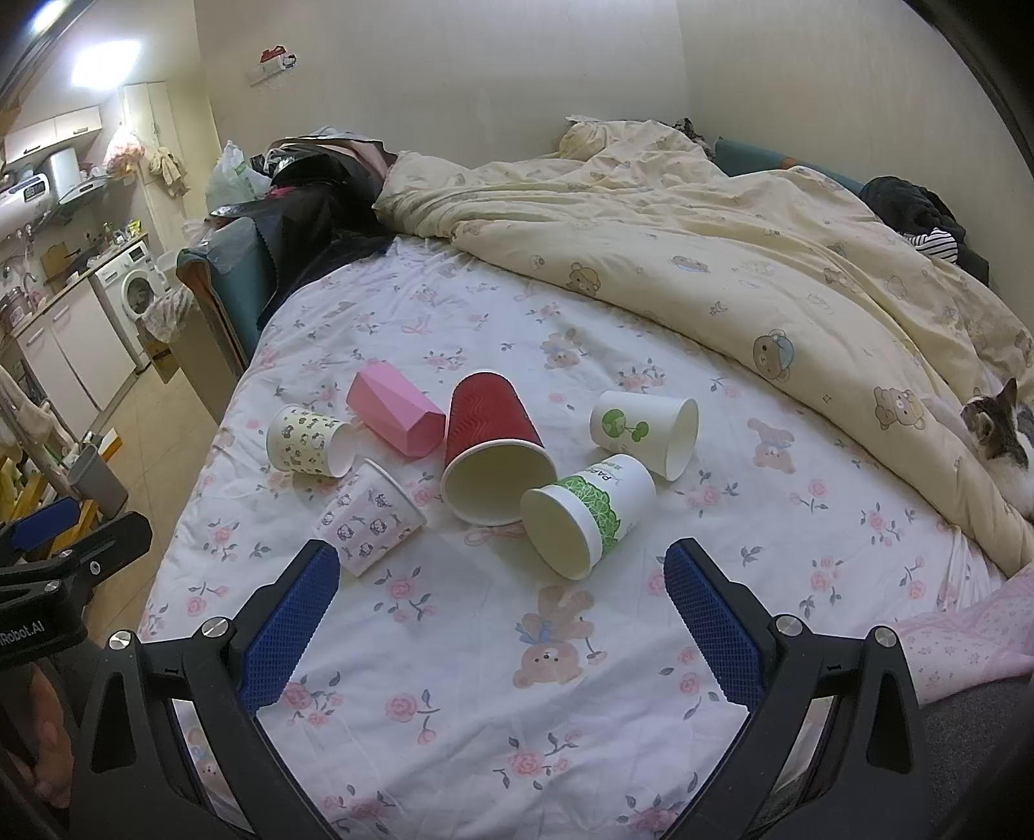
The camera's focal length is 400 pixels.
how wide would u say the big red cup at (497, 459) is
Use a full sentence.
Measured across, the big red cup at (497, 459) comes to 73 mm.

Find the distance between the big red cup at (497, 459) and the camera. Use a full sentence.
Measured from the camera, the big red cup at (497, 459) is 277 mm away.

